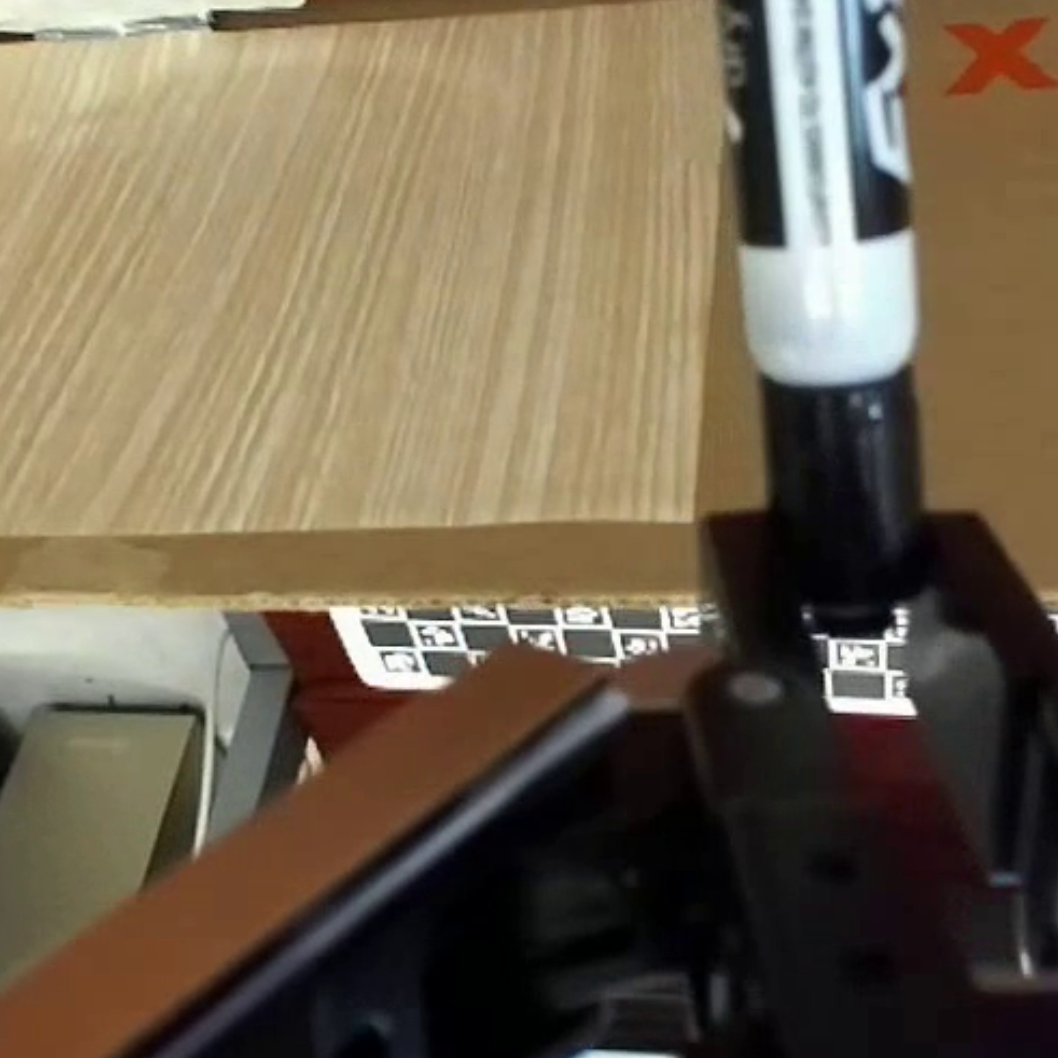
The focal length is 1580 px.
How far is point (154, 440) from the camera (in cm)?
30.6
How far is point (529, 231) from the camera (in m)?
0.33
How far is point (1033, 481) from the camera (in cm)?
26.3
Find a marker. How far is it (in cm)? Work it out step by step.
Location: (798, 5)
Endpoints: (728, 152), (904, 137)
Apparent span = √((904 - 728)² + (152 - 137)²) = 177 px
True span ≈ 1.6 cm
Distance from the camera = focal length · true span / apparent span = 1580 · 1.6 / 177 = 14.3 cm
